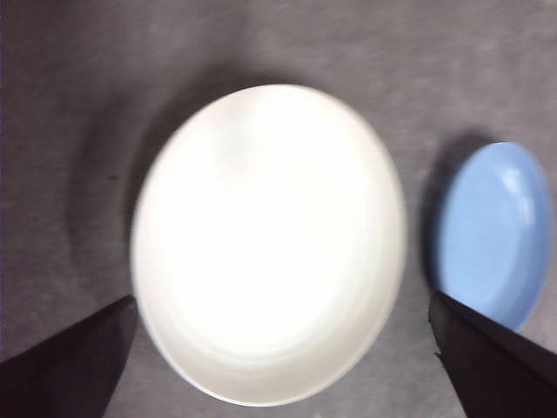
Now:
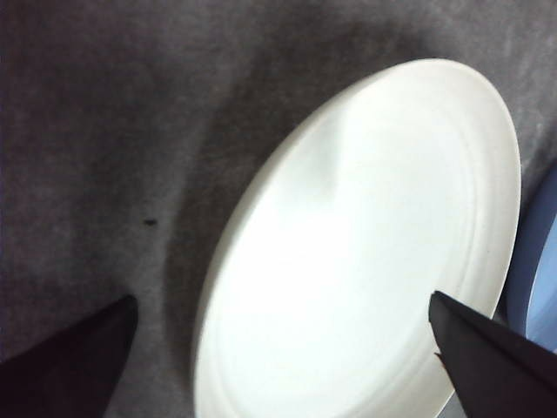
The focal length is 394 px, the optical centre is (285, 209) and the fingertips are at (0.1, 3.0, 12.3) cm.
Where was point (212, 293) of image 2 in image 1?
[140, 204]
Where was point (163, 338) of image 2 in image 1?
[124, 254]
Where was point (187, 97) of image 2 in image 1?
[131, 109]
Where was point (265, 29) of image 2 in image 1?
[180, 77]
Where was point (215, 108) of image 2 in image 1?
[151, 116]
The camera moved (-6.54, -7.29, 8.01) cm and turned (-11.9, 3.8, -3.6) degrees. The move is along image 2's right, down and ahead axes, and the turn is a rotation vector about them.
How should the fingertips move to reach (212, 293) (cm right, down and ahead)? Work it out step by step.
Match in image 1: (140, 204)
Lens distortion: small
Corrected for the turn = (140, 204) rotated by (11.9, -3.8, 3.6) degrees = (108, 109)
Disparity in y = 109 - 293 = -184 px
Pixels from centre = 109 - 209 = -100 px
Depth = (focal length · move down - pixels from centre · move ahead) / disparity = (394 · (-7.29) - (-100) · 8.01) / (-184) = (-2872.26 - (-801)) / (-184) = -2071.26 / (-184) = 11.3 cm
Right of the camera = (x - centre x) · depth / focal length = (212 - 285) · 11.3 / 394 = -2.1 cm
Down from the camera = (y - centre y) · depth / focal length = (293 - 209) · 11.3 / 394 = 2.4 cm
Offset = (right, down, depth) - fingertips = (-2.1, 2.4, 11.3) - (0.1, 3.0, 12.3) = (-2.2, -0.6, -1.0) cm
Would closing now pinch that exact spot? maybe
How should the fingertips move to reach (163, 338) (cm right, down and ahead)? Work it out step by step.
Match in image 1: (124, 254)
Lens distortion: small
Corrected for the turn = (124, 254) rotated by (11.9, -3.8, 3.6) degrees = (92, 161)
Disparity in y = 161 - 338 = -177 px
Pixels from centre = 161 - 209 = -48 px
Depth = (focal length · move down - pixels from centre · move ahead) / disparity = (394 · (-7.29) - (-48) · 8.01) / (-177) = (-2872.26 - (-384.48)) / (-177) = -2487.78 / (-177) = 14.1 cm
Right of the camera = (x - centre x) · depth / focal length = (163 - 285) · 14.1 / 394 = -4.4 cm
Down from the camera = (y - centre y) · depth / focal length = (338 - 209) · 14.1 / 394 = 4.6 cm
Offset = (right, down, depth) - fingertips = (-4.4, 4.6, 14.1) - (0.1, 3.0, 12.3) = (-4.5, 1.6, 1.8) cm
Would closing now pinch that exact spot? no
